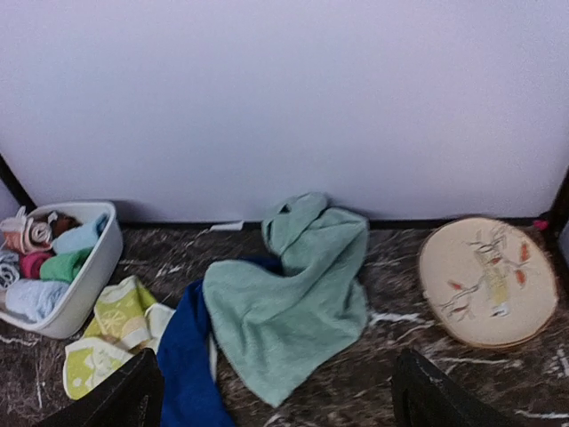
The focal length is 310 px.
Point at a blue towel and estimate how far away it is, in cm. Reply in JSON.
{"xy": [192, 398], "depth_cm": 29.1}
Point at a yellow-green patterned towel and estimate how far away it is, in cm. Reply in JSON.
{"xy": [129, 324], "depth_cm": 36.9}
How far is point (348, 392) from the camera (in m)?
0.282
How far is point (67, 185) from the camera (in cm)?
57.7
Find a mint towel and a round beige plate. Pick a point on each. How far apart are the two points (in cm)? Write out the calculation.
Mint towel: at (279, 325), depth ≈ 35.0 cm
Round beige plate: at (486, 277), depth ≈ 32.4 cm
Offset in the image plane ≈ 27.4 cm
Depth offset = 35.0 - 32.4 = 2.6 cm
Straight-line distance = √(offset in the image plane² + depth offset²) = √(27.4² + 2.6²) = 27.5 cm
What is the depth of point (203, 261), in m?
0.466
